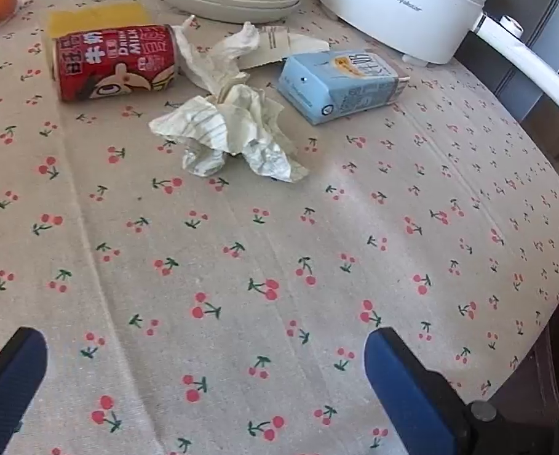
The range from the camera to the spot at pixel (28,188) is 19cm.
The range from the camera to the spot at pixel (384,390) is 10cm.
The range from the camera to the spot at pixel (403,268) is 24cm.
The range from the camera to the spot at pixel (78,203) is 20cm.
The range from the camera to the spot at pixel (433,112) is 37cm.
